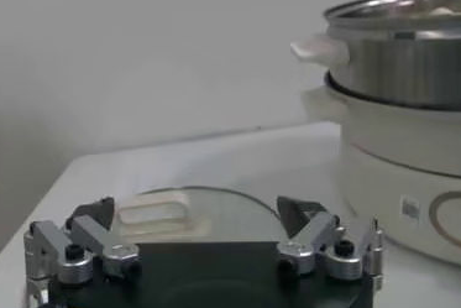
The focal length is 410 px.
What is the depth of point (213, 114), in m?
0.76
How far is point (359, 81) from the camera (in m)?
0.37
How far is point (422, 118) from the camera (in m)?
0.32
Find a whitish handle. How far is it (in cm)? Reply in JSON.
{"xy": [321, 50], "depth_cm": 38.8}
